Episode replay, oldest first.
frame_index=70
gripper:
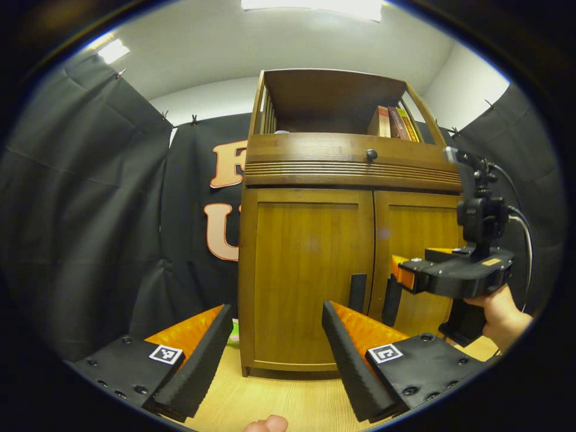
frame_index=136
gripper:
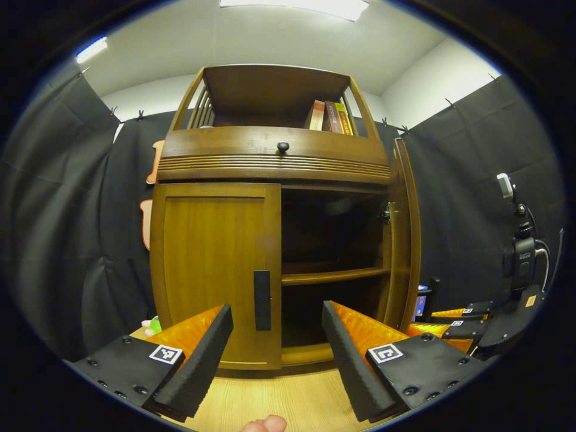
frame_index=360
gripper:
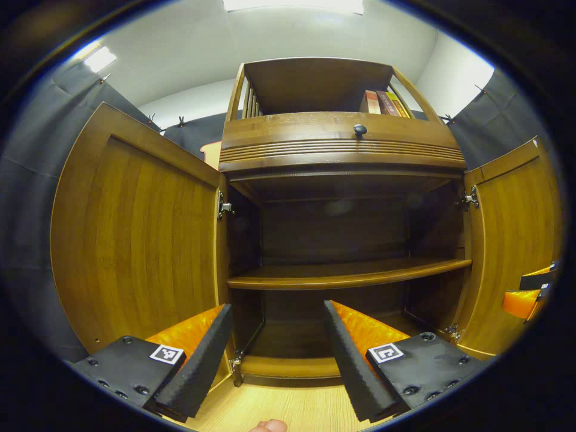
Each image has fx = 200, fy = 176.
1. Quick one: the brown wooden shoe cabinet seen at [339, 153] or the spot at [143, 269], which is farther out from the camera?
The brown wooden shoe cabinet seen at [339, 153].
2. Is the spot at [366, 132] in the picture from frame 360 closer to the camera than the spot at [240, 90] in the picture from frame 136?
Yes.
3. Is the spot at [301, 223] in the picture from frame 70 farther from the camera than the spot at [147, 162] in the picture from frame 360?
Yes.
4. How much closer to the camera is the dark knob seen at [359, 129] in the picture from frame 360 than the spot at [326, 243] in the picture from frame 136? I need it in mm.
431 millimetres.
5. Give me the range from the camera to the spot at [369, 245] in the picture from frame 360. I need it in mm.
About 648 millimetres.
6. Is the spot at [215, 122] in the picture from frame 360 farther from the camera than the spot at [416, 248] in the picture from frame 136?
Yes.
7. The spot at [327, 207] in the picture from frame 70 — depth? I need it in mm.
About 411 millimetres.
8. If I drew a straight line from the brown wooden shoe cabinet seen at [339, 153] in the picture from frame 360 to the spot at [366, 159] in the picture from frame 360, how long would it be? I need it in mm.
About 55 millimetres.
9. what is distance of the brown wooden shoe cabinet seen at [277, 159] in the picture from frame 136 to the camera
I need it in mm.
About 424 millimetres.
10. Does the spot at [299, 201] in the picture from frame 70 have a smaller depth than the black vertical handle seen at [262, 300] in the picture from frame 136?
No.
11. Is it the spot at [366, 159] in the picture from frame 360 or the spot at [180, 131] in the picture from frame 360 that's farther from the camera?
The spot at [180, 131] in the picture from frame 360.
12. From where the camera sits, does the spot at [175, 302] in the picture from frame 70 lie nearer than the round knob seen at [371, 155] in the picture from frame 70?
No.
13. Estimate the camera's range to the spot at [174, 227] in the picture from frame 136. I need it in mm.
About 361 millimetres.
